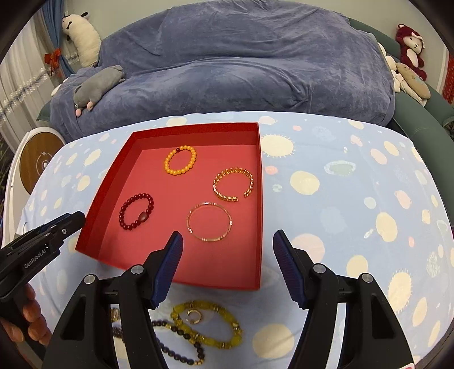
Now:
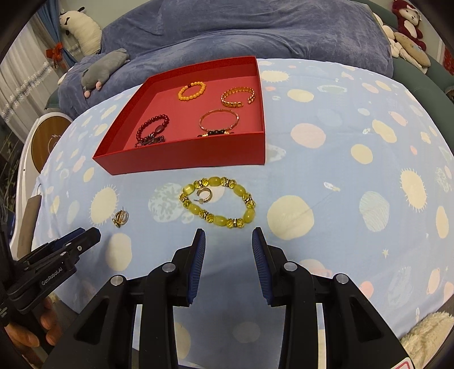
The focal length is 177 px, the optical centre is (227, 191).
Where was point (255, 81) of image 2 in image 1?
[254, 156]
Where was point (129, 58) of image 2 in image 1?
[124, 76]
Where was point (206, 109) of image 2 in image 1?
[195, 198]
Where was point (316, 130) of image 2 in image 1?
[316, 242]
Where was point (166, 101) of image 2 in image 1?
[152, 169]
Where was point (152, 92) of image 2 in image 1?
[136, 151]
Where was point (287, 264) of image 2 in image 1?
on the gripper
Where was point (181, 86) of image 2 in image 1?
[169, 148]
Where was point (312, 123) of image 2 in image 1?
[313, 231]
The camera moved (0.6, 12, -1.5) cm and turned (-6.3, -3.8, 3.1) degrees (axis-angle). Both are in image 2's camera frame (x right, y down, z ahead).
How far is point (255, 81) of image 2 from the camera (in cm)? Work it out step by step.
Match in image 1: (254, 156)
Lens distortion: too large to triangulate
Depth by eye ≈ 29.4 cm
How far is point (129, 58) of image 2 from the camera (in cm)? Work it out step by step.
Match in image 1: (124, 76)
Lens distortion: too large to triangulate
Depth by eye ≈ 93.4 cm
